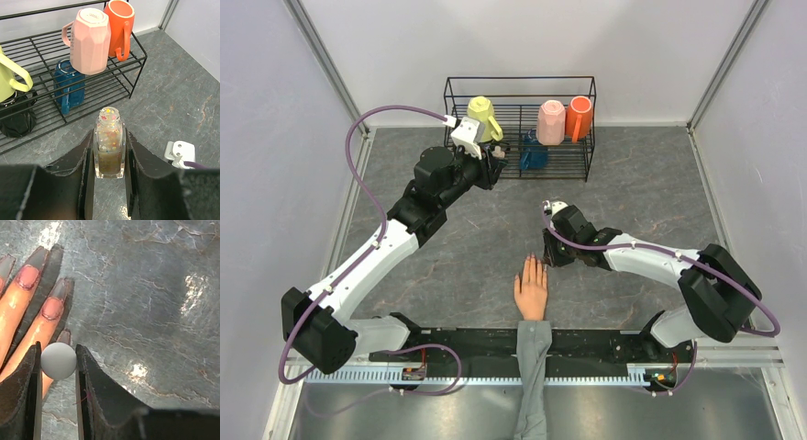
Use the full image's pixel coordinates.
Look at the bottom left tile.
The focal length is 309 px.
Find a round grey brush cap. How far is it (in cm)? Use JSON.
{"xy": [59, 360], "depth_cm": 13.9}
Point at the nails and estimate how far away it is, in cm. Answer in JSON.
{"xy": [28, 276], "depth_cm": 16.0}
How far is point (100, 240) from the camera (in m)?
0.165
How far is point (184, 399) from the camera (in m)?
0.174
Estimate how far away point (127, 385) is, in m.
0.182
